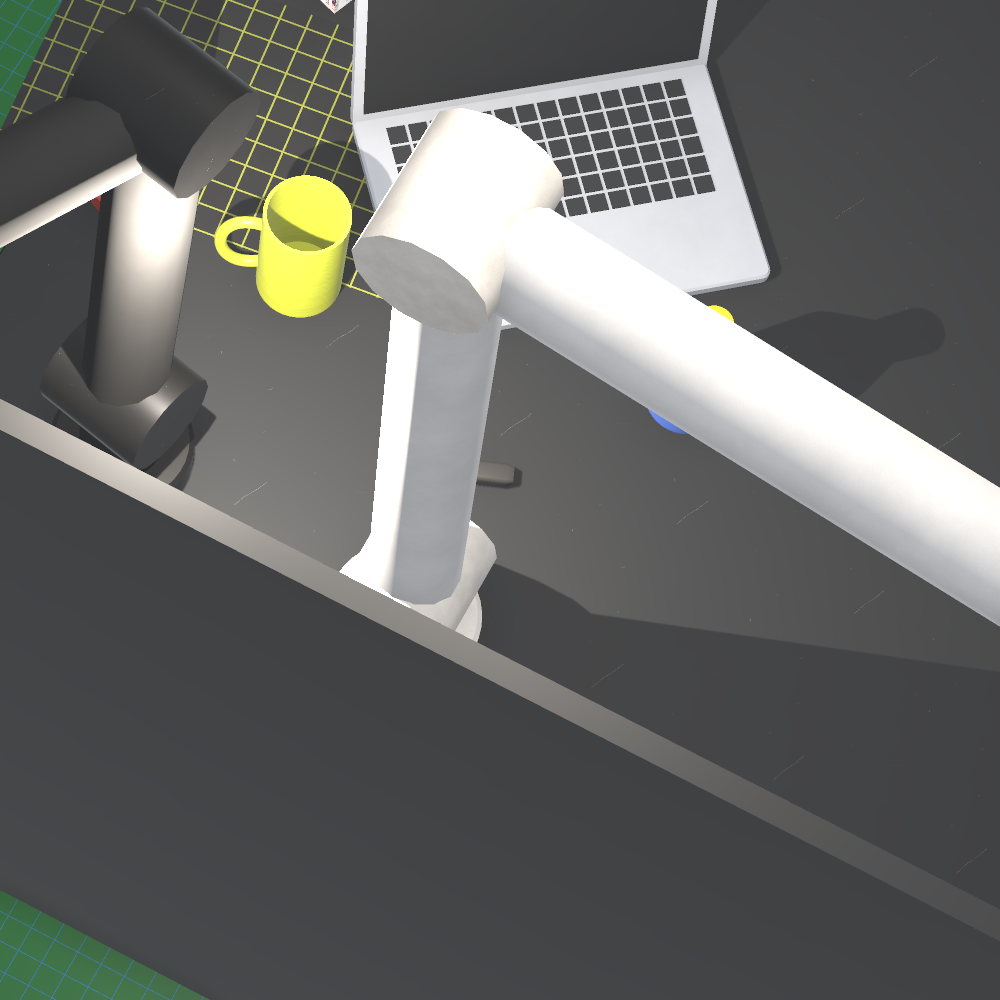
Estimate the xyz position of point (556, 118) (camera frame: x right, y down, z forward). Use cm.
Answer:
(4.8, -32.6, 281.4)

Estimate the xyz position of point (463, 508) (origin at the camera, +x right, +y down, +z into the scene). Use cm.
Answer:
(-2.6, 0.6, 235.3)

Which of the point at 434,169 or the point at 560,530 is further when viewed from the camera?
the point at 560,530

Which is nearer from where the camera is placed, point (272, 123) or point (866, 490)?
point (866, 490)

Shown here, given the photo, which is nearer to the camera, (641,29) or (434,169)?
(434,169)

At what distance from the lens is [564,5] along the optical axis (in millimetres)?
2739

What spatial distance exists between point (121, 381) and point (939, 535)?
2.381ft

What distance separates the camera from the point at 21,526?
7.772 feet

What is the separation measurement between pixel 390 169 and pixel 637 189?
21.1 cm

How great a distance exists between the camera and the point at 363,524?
2661 millimetres

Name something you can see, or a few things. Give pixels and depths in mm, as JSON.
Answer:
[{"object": "mug", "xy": [296, 245], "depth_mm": 2746}]

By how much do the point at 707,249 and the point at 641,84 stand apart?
0.165m

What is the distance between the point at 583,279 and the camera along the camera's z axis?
198.5cm

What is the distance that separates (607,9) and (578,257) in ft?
2.670

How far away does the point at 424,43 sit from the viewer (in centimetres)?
273.0

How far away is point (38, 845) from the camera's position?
309.0 cm

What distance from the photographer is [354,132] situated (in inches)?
109.79

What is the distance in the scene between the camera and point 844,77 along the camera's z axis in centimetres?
287.8
